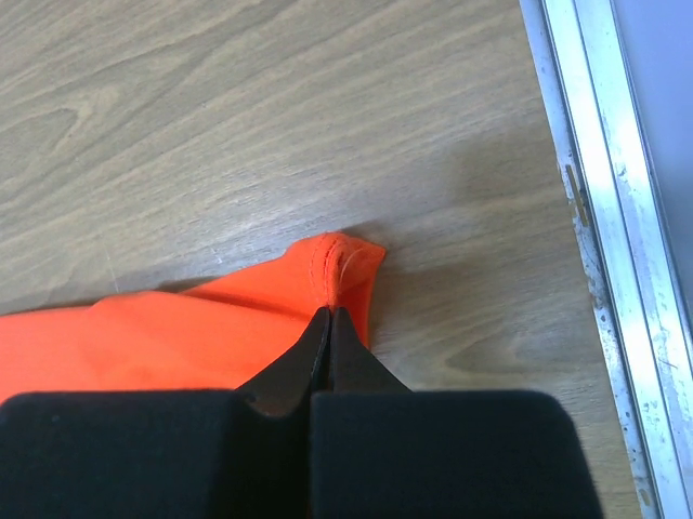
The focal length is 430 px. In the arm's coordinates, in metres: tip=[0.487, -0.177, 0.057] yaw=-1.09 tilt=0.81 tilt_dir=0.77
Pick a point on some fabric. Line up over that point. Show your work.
Fabric: at (208, 335)
Spot straight below the gripper: (355, 302)
Gap right in the picture ≈ -0.073 m
Gap up in the picture ≈ -0.018 m
Picture right, in the arm's axes = (cos(yaw), sin(yaw)) = (cos(-1.09), sin(-1.09)) = (0.462, -0.887)
Picture up, in the arm's axes = (-sin(yaw), cos(yaw)) = (0.887, 0.462)
Move = gap right × picture right + gap up × picture up = -0.073 × (0.462, -0.887) + (-0.018) × (0.887, 0.462) = (-0.050, 0.056) m
Target = tip + move = (0.487, -0.177) + (-0.050, 0.056) = (0.437, -0.121) m
Distance to move = √((-0.050)² + 0.056²) = 0.075 m
Lined up to begin with (within 0.02 m)? 0.075 ≥ 0.02, so no
